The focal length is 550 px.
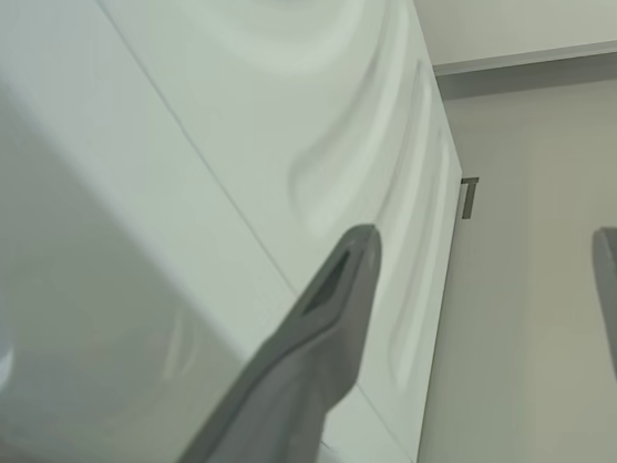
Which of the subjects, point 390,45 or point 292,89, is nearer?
point 292,89

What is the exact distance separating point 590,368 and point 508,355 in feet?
0.260

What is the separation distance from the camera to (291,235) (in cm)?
32.5

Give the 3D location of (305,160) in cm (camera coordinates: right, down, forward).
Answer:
(-0.2, -4.4, 34.3)

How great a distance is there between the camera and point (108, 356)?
1.020ft

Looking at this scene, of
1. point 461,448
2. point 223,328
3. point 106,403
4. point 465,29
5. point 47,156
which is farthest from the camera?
point 465,29

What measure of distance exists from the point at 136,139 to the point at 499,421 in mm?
391

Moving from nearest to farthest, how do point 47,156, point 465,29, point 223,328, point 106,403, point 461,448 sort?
1. point 47,156
2. point 223,328
3. point 106,403
4. point 461,448
5. point 465,29

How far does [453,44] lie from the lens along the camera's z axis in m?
0.746

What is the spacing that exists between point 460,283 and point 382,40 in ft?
0.925

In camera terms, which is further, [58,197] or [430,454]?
[430,454]

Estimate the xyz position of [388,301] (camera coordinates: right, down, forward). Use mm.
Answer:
(63, 57, 445)

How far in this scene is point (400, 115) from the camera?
1.639ft

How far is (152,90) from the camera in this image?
0.241m

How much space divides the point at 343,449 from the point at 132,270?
0.193 metres

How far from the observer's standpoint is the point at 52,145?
207 millimetres

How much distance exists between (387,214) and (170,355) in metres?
0.215

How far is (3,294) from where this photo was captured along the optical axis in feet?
0.937

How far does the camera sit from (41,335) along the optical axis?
1.012 ft

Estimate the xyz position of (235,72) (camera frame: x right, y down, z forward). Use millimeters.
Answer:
(-36, -80, 288)

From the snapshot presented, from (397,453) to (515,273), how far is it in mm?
242

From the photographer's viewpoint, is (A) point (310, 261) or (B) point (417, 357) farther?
(B) point (417, 357)

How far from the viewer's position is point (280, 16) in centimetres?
32.8
